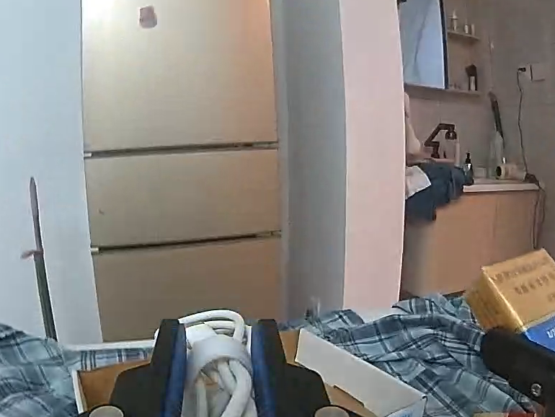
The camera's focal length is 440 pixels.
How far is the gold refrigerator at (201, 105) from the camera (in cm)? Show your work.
Real size ≈ 50.9 cm
Opposite edges: (83, 111), (274, 102)
Size in pixels = sqrt((274 - 83)^2 + (111 - 102)^2) = 191 px
Depth = focal length * real size / size in pixels = 440 * 50.9 / 191 = 117.3 cm
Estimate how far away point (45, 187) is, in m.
1.553
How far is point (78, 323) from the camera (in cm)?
165.2
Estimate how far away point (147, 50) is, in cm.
108.1
